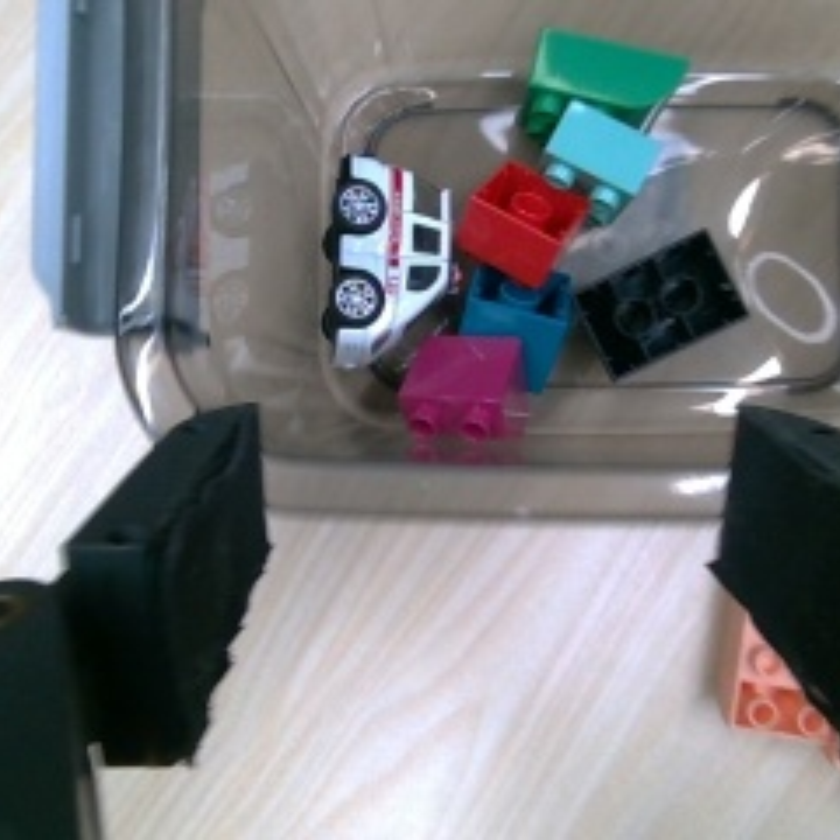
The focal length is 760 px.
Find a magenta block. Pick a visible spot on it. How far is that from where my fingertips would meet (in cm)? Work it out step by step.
Where the fingertips would meet: pixel (494, 471), depth ≈ 11.4 cm
Magenta block: pixel (463, 393), depth ≈ 22.6 cm
Forward = object depth − fingertip depth = 22.6 − 11.4 = 11.2 cm
Right of the fingertips ≈ 0.0 cm
Down from the fingertips ≈ -1.5 cm
Distance = √(forward² + right² + down²) = √(11.2² + 0.0² + (-1.5)²) = 11.3 cm
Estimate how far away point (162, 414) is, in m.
0.14
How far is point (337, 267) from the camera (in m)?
0.23
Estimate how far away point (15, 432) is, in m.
0.27
